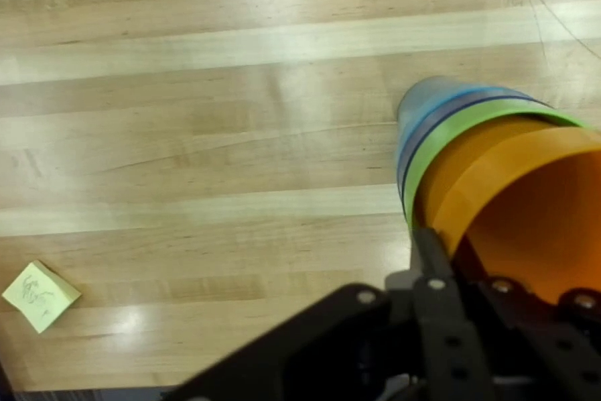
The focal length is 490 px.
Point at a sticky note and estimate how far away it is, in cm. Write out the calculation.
Pixel: (40, 294)
Edges: (20, 274), (60, 314)
Apparent size = √((60 - 20)² + (314 - 274)²) = 57 px
Physical size ≈ 5.0 cm
Distance from the camera = focal length · physical size / apparent size = 490 · 5.0 / 57 = 43.0 cm
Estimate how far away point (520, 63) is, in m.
0.379
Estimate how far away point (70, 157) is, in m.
0.418
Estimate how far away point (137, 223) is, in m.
0.439
